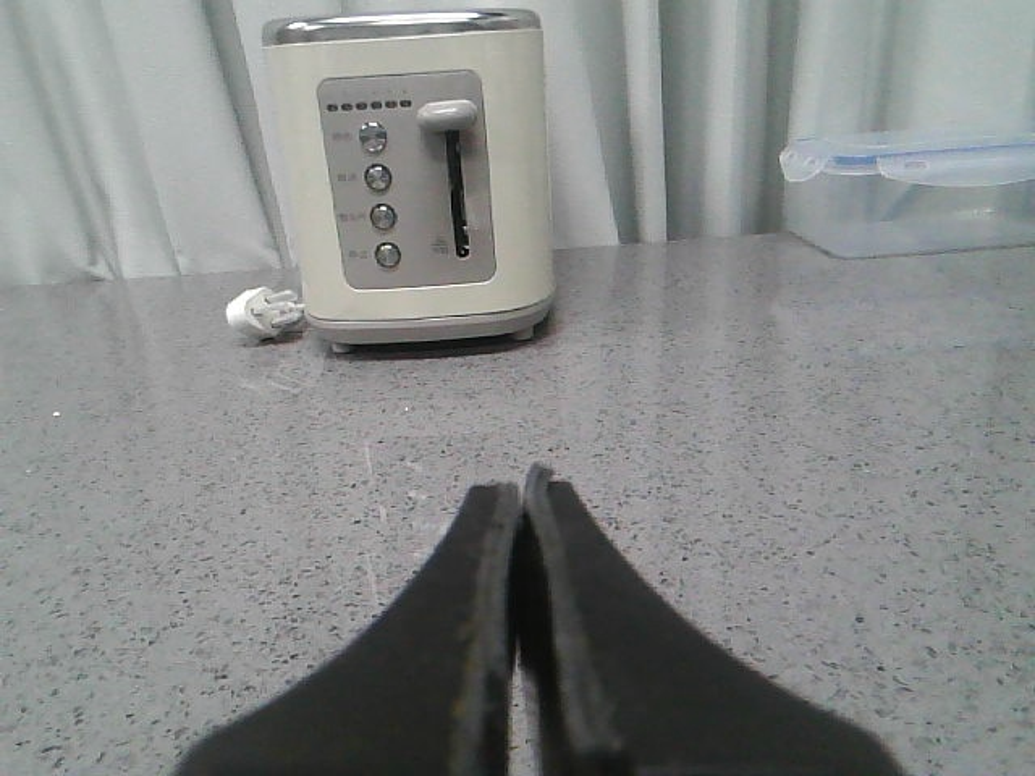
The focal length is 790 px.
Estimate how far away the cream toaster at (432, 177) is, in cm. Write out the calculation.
Physical size ≈ 13.8 cm
Edges: (289, 186), (547, 171)
Size in the image = √((547 − 289)² + (186 − 171)²) = 258 px
Distance = focal length × physical size ÷ size in the image = 790 × 13.8 ÷ 258 = 42.3 cm
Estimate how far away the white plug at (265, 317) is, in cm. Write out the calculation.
Physical size ≈ 3.4 cm
Edges: (259, 286), (270, 340)
Size in the image = √((270 − 259)² + (340 − 286)²) = 55 px
Distance = focal length × physical size ÷ size in the image = 790 × 3.4 ÷ 55 = 48.8 cm
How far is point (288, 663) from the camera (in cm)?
23.0
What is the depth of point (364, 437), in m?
0.364
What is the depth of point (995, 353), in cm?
40.9
